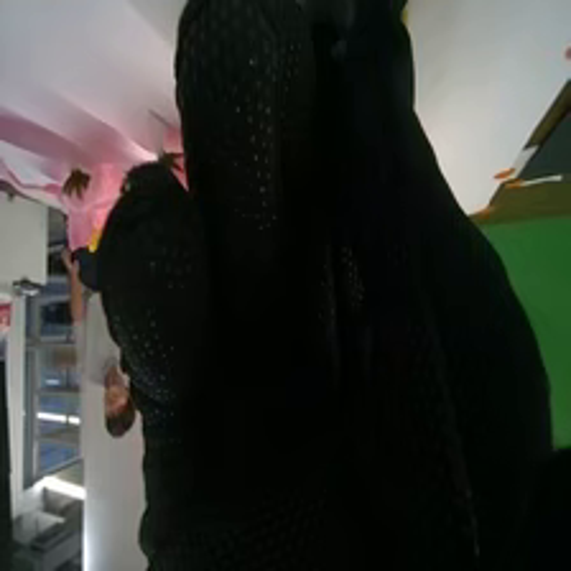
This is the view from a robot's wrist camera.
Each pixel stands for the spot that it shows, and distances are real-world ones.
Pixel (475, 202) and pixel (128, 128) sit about 276 mm from each other.
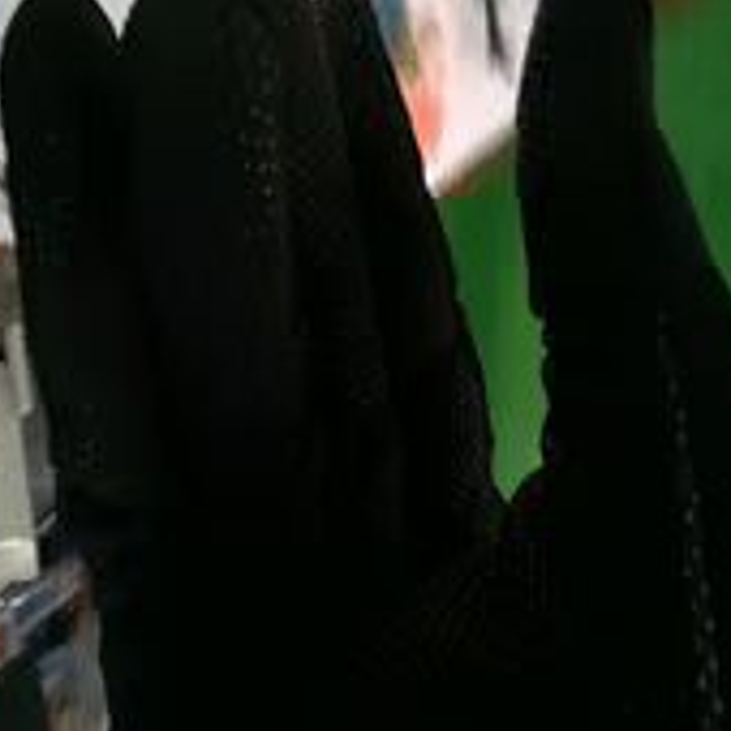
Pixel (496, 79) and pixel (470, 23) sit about 81 mm from each other.
